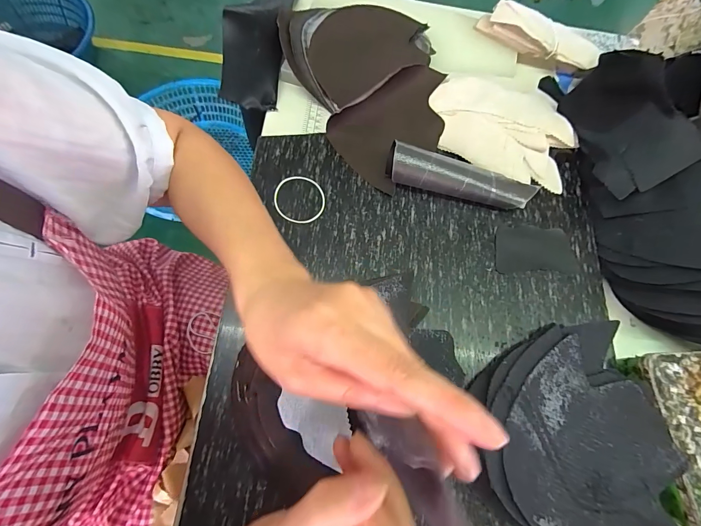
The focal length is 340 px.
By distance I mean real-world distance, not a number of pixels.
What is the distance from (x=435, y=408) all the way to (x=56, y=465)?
0.853 ft

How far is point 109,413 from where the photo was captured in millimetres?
275

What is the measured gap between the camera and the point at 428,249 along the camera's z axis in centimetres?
37.6

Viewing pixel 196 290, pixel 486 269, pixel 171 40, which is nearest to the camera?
pixel 486 269

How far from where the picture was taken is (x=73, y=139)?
220mm

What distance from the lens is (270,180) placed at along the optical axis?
15.18 inches

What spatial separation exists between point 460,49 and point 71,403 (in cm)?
57.9

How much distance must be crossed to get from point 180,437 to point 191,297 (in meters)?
0.167

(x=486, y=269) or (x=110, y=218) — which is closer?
(x=110, y=218)

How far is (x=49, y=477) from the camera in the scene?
22.4 cm

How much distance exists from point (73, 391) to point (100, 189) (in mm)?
140

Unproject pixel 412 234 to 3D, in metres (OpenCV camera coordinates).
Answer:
(0.069, -0.032, 0.380)

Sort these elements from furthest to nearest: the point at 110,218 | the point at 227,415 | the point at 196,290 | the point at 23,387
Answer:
1. the point at 196,290
2. the point at 227,415
3. the point at 110,218
4. the point at 23,387

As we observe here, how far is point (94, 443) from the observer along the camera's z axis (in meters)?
0.260

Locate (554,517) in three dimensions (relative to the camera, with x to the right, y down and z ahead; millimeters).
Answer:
(165, 207, 280)

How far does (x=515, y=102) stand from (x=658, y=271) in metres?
0.243

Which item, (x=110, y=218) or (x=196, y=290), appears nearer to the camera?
(x=110, y=218)

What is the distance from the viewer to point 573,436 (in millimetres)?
304

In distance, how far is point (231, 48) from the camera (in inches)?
17.00

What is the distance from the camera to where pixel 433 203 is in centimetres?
39.7

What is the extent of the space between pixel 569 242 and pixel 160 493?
1.769 feet

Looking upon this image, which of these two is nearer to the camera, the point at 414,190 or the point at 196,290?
the point at 414,190

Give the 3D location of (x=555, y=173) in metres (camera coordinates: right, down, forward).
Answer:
(0.251, -0.109, 0.420)
